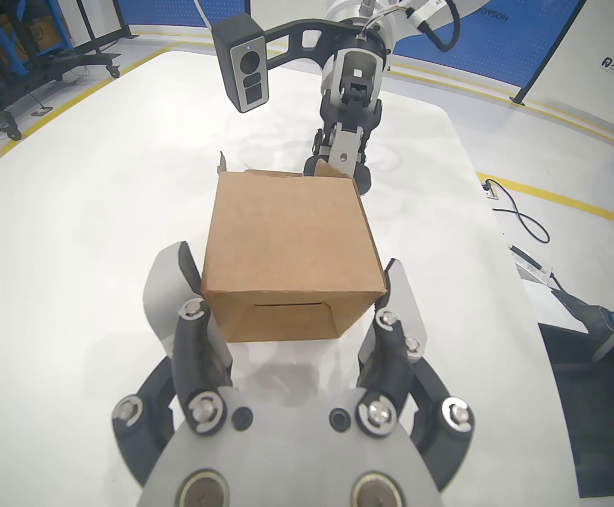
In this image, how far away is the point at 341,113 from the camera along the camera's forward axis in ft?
0.578

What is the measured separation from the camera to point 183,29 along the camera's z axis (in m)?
2.361

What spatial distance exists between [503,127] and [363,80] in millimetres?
2616

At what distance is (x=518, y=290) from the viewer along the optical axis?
214mm

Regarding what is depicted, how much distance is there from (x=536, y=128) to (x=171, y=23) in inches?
152.90

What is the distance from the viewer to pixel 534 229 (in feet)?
3.779

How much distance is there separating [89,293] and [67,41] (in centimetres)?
325.6

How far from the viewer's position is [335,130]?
178 millimetres

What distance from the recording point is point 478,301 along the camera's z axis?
0.662ft

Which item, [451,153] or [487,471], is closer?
[487,471]

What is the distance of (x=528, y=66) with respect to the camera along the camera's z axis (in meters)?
2.013

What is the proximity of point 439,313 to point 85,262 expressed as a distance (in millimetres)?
296

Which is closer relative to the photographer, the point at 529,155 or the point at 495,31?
the point at 529,155

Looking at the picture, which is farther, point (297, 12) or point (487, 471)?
point (297, 12)

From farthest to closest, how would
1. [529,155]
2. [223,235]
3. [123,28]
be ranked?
[123,28], [529,155], [223,235]

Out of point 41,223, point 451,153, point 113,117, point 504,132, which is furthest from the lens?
point 504,132

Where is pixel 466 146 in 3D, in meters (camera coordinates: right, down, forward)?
(1.243, -0.800, 1.577)

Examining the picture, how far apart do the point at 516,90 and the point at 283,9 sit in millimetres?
2589

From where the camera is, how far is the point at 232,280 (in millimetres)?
94

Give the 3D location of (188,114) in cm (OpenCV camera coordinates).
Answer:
(-15.0, -20.4, 31.9)

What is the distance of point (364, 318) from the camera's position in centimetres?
17.9

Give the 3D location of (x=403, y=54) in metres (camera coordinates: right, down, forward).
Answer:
(1.156, -2.141, 2.272)

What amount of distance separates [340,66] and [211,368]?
0.222 meters
